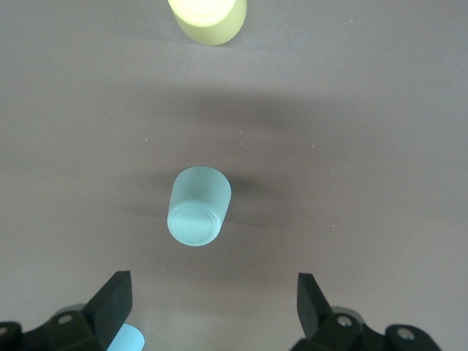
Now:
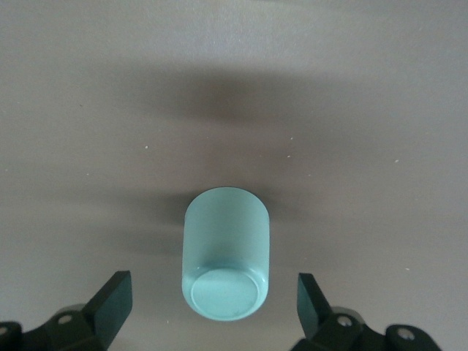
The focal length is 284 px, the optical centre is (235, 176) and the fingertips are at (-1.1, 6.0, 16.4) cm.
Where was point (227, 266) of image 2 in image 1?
[196, 206]
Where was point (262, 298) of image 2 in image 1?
[218, 231]
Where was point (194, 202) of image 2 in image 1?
[180, 175]
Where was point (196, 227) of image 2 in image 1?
[178, 188]
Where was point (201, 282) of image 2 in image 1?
[179, 217]
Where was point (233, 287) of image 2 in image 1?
[199, 221]
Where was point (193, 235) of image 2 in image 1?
[176, 192]
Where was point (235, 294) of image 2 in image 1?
[200, 226]
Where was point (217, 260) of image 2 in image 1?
[189, 203]
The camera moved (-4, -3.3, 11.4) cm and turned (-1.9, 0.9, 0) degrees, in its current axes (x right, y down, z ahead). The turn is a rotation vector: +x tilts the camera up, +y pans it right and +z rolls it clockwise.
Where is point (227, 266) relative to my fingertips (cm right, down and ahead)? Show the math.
Same point in image 1: (196, 206)
Lens distortion: small
With the camera's turn undone = (196, 206) rotated by (1.9, -0.9, 0) degrees = (192, 197)
Shift in y = 197 - 266 = -69 px
Pixels from centre = 197 - 176 = 21 px
Depth = (focal length × move down - pixels from centre × move ahead) / shift = (284 × (-3.3) - 21 × 11.4) / (-69) = (-937.2 - 239.4) / (-69) = -1176.6 / (-69) = 17.1 cm
Right of the camera = (x - centre x) × depth / focal length = (227 - 235) × 17.1 / 284 = -0.5 cm
Down from the camera = (y - centre y) × depth / focal length = (266 - 176) × 17.1 / 284 = 5.4 cm
Offset = (right, down, depth) - fingertips = (-0.5, 5.4, 17.1) - (-1.1, 6.0, 16.4) = (0.6, -0.6, 0.7) cm
Would the fingertips close on that exact spot? maybe
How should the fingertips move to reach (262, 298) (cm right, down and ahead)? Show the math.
Same point in image 1: (218, 231)
Lens distortion: small
With the camera's turn undone = (218, 231) rotated by (1.9, -0.9, 0) degrees = (214, 221)
Shift in y = 221 - 298 = -77 px
Pixels from centre = 221 - 176 = 45 px
Depth = (focal length × move down - pixels from centre × move ahead) / shift = (284 × (-3.3) - 45 × 11.4) / (-77) = (-937.2 - 513) / (-77) = -1450.2 / (-77) = 18.8 cm
Right of the camera = (x - centre x) × depth / focal length = (262 - 235) × 18.8 / 284 = 1.8 cm
Down from the camera = (y - centre y) × depth / focal length = (298 - 176) × 18.8 / 284 = 8.1 cm
Offset = (right, down, depth) - fingertips = (1.8, 8.1, 18.8) - (-1.1, 6.0, 16.4) = (2.9, 2.1, 2.4) cm
Would the fingertips close on that exact spot? no
